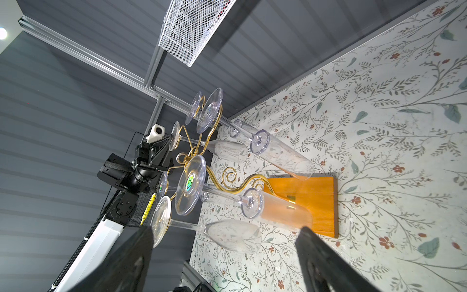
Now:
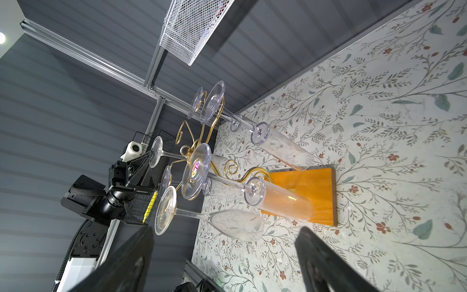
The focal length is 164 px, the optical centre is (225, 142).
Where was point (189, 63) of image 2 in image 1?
[189, 65]
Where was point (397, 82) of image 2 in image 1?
[404, 90]
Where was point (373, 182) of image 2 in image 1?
[376, 193]
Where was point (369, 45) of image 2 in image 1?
[376, 49]
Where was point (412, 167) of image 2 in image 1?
[419, 180]
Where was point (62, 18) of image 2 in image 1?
[61, 15]
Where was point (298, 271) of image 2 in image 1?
[297, 281]
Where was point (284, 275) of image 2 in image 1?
[282, 284]
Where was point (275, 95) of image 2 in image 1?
[277, 97]
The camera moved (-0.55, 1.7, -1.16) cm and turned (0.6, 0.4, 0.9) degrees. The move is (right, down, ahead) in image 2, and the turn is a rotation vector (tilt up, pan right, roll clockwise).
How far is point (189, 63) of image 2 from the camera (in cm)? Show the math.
Same point in image 1: (189, 65)
Lens distortion: small, but non-square pixels can throw off triangulation
Estimated depth ~ 54.1 cm
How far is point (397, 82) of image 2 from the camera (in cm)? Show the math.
Same point in image 1: (404, 90)
Lens distortion: small
Without the rotation = (404, 90) rotated by (-0.6, -0.4, -0.9) degrees = (400, 90)
Disparity in y = 90 - 82 = 8 px, too small to triangulate
Estimated depth ~ 35.3 cm
